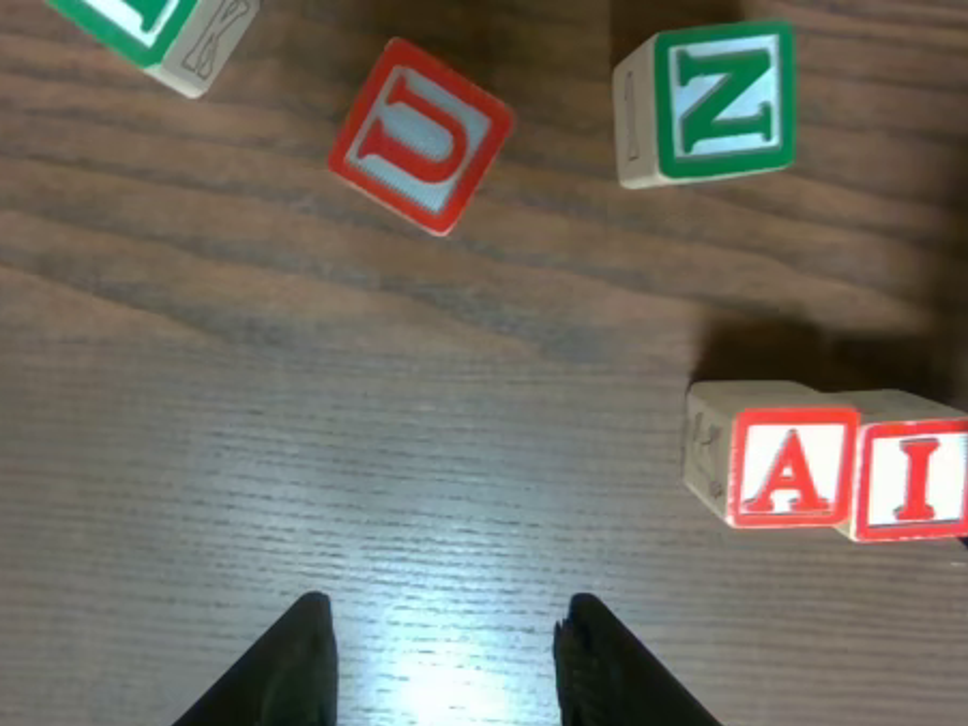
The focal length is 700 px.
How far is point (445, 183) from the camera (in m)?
0.146
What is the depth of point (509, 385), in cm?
18.6
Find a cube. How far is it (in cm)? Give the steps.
Position in the image: (771, 430)
Endpoints: (685, 455), (851, 455)
Span in the image = 851 − 685 = 166 px
Physical span ≈ 3.9 cm
Distance = focal length × physical span / span in the image = 700 × 3.9 / 166 = 16.4 cm
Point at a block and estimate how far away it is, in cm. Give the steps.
Position in the image: (705, 84)
Endpoints: (614, 113), (795, 94)
Span in the image = √((795 − 614)² + (113 − 94)²) = 182 px
Physical span ≈ 3.9 cm
Distance = focal length × physical span / span in the image = 700 × 3.9 / 182 = 15.0 cm
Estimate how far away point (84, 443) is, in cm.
18.7
